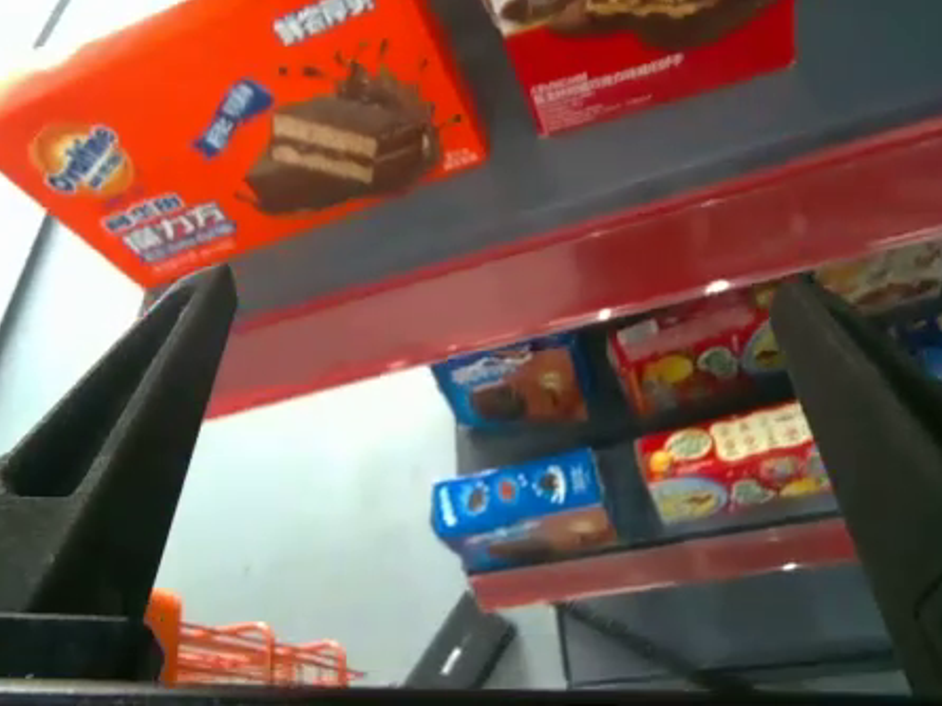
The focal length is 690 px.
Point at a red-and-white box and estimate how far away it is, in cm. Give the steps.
Location: (643, 26)
Endpoints: (505, 40), (793, 40)
Apparent span = 793 − 505 = 288 px
Physical span ≈ 10.0 cm
Distance from the camera = focal length × physical span / apparent span = 690 × 10.0 / 288 = 24.0 cm
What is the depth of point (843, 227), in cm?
23.6
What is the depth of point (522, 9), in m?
0.230
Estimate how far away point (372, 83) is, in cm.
24.3
